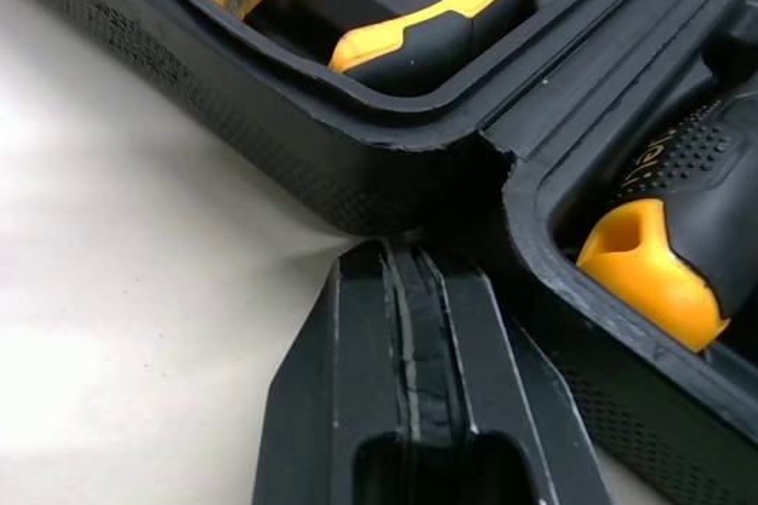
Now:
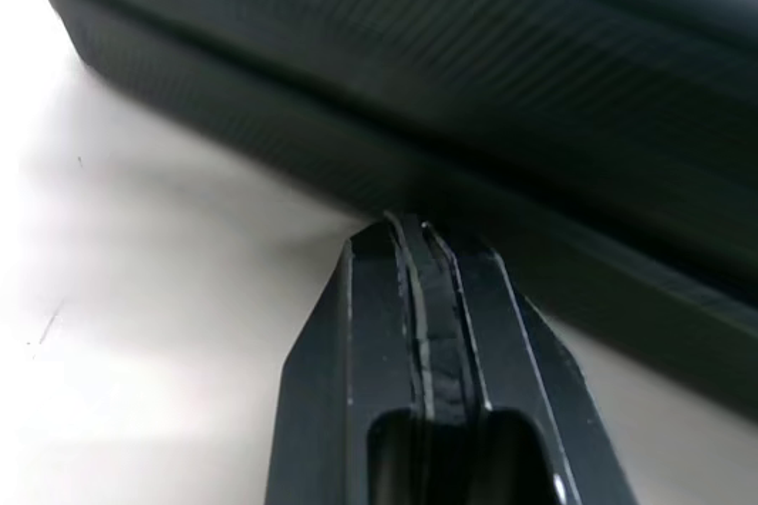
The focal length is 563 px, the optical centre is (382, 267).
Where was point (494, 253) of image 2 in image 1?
on the gripper
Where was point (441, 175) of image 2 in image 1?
moved
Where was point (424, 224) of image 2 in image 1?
on the gripper
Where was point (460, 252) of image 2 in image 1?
on the gripper
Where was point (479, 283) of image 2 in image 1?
on the gripper
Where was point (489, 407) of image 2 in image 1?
on the gripper
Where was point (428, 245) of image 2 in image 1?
on the gripper
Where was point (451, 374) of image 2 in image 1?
on the gripper
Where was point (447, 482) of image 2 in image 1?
on the gripper
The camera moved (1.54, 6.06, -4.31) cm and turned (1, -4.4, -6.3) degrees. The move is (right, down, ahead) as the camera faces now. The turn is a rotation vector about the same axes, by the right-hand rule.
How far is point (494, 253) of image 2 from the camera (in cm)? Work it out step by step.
In image 1: it moves with the camera, so can't triangulate
Depth ≈ 7.2 cm
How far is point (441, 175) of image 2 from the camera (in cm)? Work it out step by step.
In image 1: it moved, so can't triangulate
Depth ≈ 8.5 cm
